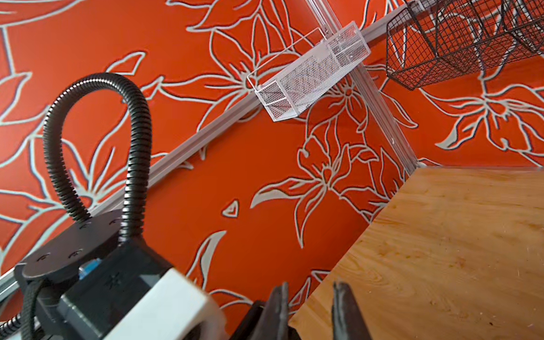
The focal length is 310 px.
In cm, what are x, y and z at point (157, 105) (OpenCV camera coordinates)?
(-24.2, -13.6, 70.1)

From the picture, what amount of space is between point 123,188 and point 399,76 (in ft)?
2.179

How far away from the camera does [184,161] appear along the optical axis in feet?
2.367

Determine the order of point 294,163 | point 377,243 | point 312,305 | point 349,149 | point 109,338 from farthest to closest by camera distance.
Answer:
1. point 349,149
2. point 294,163
3. point 377,243
4. point 109,338
5. point 312,305

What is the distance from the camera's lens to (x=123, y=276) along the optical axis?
129 mm

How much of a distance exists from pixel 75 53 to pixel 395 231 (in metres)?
0.768

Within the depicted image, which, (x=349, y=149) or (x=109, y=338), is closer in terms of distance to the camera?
(x=109, y=338)

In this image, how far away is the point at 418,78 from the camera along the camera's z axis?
2.282ft

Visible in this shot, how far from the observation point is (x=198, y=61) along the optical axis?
2.374 feet

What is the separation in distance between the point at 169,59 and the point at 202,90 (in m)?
0.093

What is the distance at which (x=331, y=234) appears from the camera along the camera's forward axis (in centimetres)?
85.1

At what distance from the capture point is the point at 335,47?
66.6cm

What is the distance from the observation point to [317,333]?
78 millimetres

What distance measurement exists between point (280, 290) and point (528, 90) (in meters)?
0.663

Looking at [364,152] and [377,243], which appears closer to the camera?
[377,243]

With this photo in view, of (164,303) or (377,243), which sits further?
(377,243)

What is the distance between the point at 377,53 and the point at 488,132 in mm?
319

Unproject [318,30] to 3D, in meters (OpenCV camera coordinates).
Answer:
(0.130, -0.365, 0.822)

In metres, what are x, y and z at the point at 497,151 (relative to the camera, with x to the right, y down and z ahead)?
(0.516, -0.039, 0.657)

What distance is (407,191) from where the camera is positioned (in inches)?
32.23

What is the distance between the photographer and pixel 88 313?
0.396 feet

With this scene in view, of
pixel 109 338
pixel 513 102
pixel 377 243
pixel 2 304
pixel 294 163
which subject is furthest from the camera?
pixel 294 163

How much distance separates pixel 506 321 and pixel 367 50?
0.545 meters
